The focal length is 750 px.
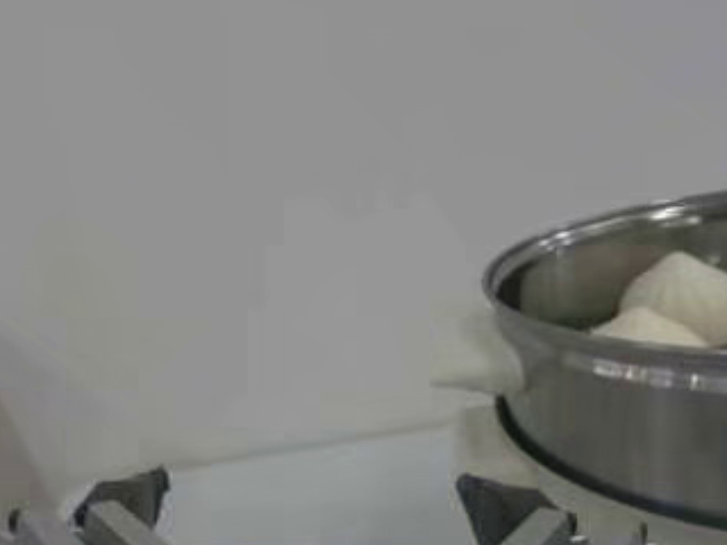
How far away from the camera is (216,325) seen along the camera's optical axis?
682 mm

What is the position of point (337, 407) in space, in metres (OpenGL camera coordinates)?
(-0.026, -0.127, -0.701)

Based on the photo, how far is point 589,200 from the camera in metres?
0.682

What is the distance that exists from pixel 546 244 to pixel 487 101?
21.9 centimetres

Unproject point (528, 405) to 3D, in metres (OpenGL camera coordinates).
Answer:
(0.077, -0.064, -0.365)

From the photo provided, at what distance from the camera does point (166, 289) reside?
674 mm

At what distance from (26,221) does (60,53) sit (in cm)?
15.1

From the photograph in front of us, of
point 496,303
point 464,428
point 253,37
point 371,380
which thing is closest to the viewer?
point 496,303

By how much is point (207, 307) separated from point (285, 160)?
0.151 meters

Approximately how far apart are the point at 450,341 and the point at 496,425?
5.1 centimetres

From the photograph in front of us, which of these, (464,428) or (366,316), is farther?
(366,316)

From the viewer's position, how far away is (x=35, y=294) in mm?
668

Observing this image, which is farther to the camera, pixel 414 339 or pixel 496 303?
pixel 414 339

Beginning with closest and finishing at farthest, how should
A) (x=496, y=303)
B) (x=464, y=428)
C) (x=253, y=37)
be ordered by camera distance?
(x=496, y=303), (x=464, y=428), (x=253, y=37)

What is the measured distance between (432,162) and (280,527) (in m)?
0.334

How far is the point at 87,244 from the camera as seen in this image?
66.3cm

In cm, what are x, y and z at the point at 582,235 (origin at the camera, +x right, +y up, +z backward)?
(13.8, 2.3, -49.5)

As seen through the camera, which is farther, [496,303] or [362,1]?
[362,1]

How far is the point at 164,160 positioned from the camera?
654 millimetres

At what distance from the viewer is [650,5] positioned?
0.655 m

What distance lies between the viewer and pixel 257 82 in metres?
0.647

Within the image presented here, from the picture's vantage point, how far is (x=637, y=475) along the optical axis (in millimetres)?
313

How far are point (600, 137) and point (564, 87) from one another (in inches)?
2.11
